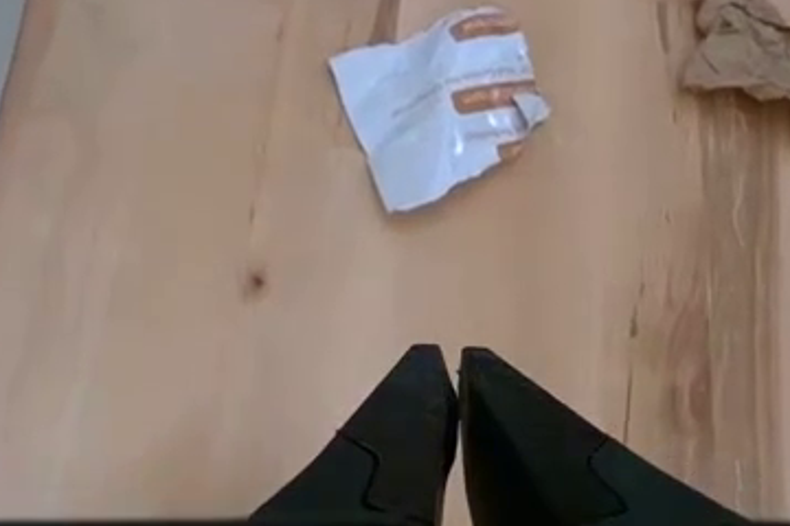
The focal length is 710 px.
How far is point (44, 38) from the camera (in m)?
0.269
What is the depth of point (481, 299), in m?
0.263
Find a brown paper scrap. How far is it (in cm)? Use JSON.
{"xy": [762, 58], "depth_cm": 30.8}
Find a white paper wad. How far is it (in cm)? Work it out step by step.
Position in the image: (439, 93)
Endpoints: (359, 138), (535, 74)
Apparent size = sqrt((535 - 359)**2 + (138 - 74)**2) = 187 px
Actual size ~ 7.6 cm
Distance from the camera = focal length * actual size / apparent size = 710 * 7.6 / 187 = 28.9 cm
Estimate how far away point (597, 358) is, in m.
0.262
